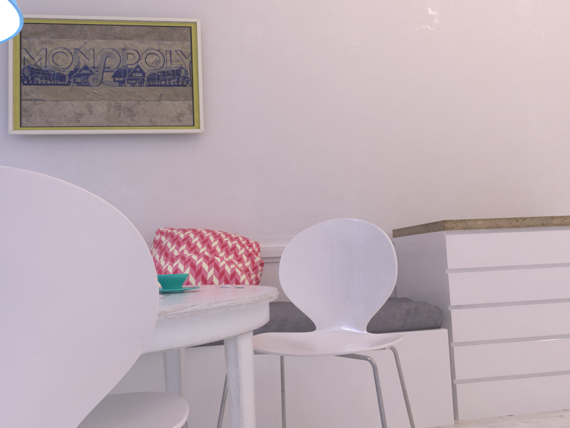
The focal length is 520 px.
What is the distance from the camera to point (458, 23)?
3120mm

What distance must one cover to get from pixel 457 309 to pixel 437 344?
0.19m

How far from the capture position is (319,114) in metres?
2.94

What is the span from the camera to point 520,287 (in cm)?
227

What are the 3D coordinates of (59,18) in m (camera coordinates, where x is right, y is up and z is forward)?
(-1.17, 1.02, 2.72)

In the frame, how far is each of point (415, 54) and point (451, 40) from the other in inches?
9.9

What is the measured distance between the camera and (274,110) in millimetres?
2908

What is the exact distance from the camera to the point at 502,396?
87.1 inches

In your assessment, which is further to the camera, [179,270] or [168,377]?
[179,270]

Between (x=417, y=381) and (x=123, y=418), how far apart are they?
149cm

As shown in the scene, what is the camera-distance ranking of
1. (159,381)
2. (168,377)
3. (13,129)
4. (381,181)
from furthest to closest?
(381,181) > (13,129) > (159,381) > (168,377)

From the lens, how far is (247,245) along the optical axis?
2593mm

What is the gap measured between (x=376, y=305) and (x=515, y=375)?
3.11 feet

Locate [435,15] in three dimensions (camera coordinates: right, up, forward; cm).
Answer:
(90, 118, 310)

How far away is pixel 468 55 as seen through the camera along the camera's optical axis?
311cm

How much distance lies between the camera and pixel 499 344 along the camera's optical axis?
7.32 ft

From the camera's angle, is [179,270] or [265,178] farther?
[265,178]

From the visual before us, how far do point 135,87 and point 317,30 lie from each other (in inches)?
42.2

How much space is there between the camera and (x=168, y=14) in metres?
2.87

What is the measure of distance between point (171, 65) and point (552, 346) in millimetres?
2304

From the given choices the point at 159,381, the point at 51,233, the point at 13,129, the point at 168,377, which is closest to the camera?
the point at 51,233

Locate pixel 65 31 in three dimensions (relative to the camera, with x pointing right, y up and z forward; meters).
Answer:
(-1.14, 0.95, 2.72)

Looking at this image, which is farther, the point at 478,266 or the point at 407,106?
the point at 407,106
